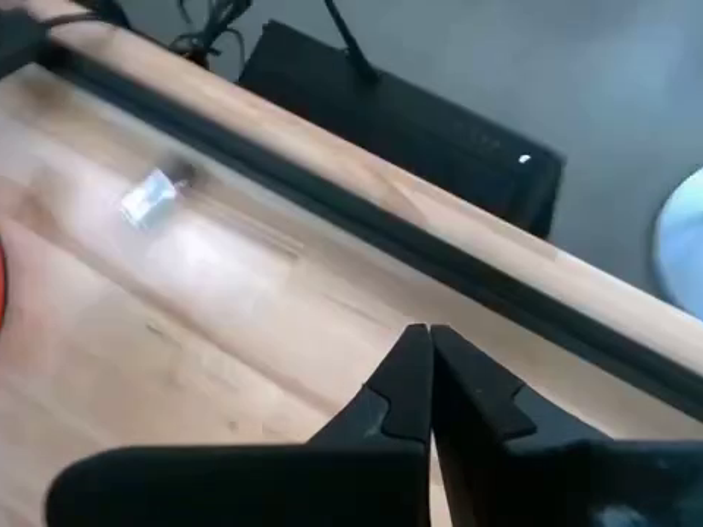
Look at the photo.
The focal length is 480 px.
(1) Say whether pixel 119,90 sits closer to the lens than pixel 486,393 does. Yes or no?
Solution: No.
(2) Any idea how far pixel 448,24 is from pixel 486,393?
Solution: approx 49.2 inches
(3) Which one's nearer, pixel 448,24 or pixel 309,243?
Solution: Pixel 309,243, by the look of it.
